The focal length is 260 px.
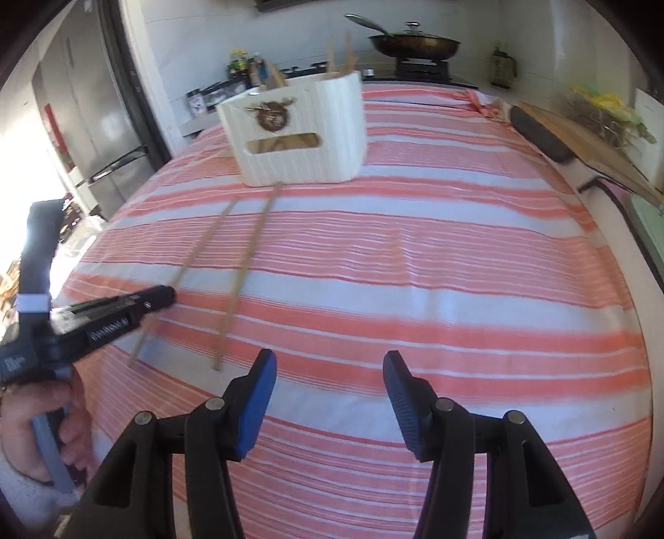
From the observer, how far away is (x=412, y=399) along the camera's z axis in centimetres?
7.9

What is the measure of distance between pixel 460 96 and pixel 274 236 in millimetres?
591

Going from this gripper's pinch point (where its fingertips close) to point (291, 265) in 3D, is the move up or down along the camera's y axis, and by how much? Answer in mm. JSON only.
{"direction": "up", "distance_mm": 54}

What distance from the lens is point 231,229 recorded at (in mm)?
258

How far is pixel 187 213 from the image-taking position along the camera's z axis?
11.96 inches

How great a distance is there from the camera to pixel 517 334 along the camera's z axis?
0.449 feet

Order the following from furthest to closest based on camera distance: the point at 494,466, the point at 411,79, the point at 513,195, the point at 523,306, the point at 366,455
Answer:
the point at 411,79 → the point at 513,195 → the point at 523,306 → the point at 366,455 → the point at 494,466

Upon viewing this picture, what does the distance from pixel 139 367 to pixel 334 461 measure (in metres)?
0.174

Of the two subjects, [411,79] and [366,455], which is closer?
[366,455]

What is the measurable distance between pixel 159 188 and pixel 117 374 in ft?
1.290

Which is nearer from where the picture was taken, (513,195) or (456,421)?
(456,421)

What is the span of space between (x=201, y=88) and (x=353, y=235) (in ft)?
3.409

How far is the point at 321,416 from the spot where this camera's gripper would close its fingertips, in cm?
3.7

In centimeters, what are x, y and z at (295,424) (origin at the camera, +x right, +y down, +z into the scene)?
(-1.8, 7.9, 13.0)

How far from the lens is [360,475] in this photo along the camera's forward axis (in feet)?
0.351

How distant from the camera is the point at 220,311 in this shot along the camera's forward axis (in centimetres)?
18.9

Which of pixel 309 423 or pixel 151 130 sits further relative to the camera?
pixel 151 130

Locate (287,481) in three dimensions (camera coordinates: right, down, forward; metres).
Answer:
(-0.022, 0.107, 0.109)

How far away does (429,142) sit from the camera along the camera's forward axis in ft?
1.059

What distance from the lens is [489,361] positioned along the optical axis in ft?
0.432

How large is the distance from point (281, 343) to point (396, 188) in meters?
0.199

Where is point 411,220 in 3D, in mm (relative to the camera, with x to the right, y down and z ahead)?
(77, -61, 220)

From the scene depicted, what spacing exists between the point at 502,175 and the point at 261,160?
30.5cm

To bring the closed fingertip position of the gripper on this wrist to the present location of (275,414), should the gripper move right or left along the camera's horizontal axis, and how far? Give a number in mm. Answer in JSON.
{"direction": "left", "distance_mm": 32}

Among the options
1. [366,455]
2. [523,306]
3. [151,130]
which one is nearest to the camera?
[366,455]

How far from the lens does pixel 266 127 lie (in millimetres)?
235

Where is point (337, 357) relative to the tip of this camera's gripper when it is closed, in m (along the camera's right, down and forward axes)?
(0.005, 0.007, 0.024)
